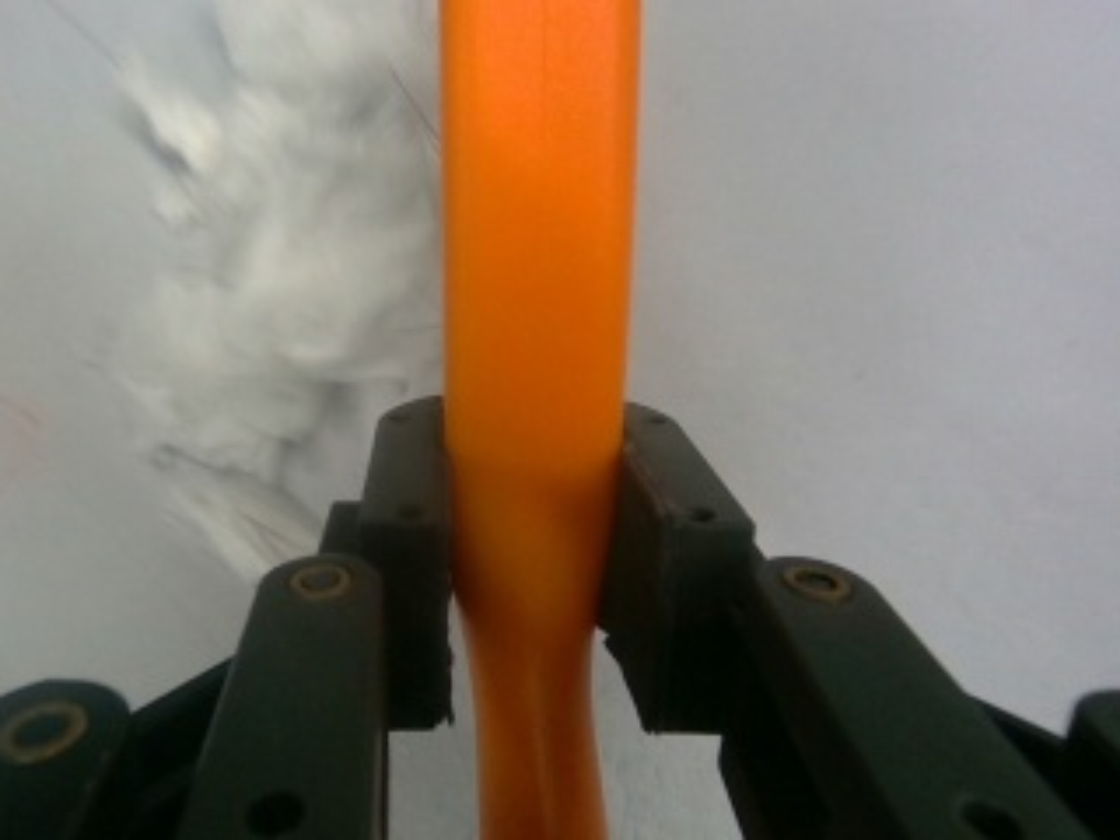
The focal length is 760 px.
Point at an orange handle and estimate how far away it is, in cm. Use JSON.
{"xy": [540, 54], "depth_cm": 7.8}
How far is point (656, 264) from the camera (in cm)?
18.2
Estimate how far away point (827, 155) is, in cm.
17.8
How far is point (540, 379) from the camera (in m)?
0.086
